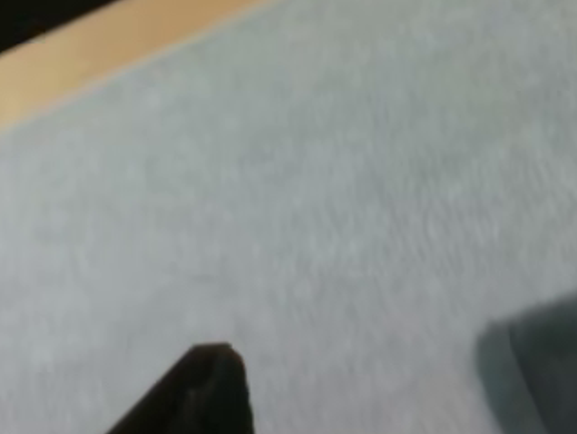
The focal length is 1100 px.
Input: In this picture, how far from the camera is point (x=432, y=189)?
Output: Estimated at 49.6 centimetres.
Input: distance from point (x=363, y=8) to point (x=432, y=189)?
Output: I get 11.9 centimetres.
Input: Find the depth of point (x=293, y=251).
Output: Its depth is about 50.1 centimetres.
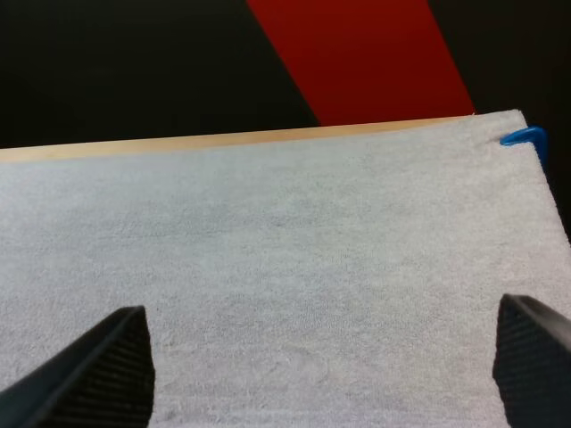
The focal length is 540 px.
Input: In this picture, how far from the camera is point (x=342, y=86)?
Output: Estimated at 108.8 centimetres.
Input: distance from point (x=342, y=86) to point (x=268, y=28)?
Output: I get 18.2 centimetres.
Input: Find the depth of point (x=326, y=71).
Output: Its depth is about 107.4 centimetres.
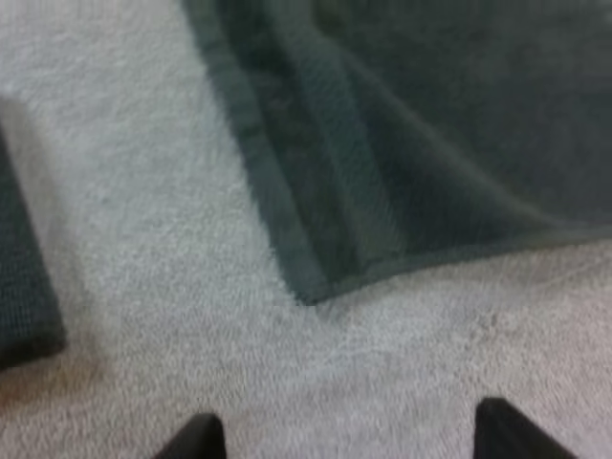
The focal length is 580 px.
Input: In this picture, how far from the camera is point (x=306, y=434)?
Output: Estimated at 27.1 centimetres.
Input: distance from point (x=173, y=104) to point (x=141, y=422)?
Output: I get 15.6 centimetres.
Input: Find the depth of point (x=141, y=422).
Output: Its depth is about 25.8 centimetres.
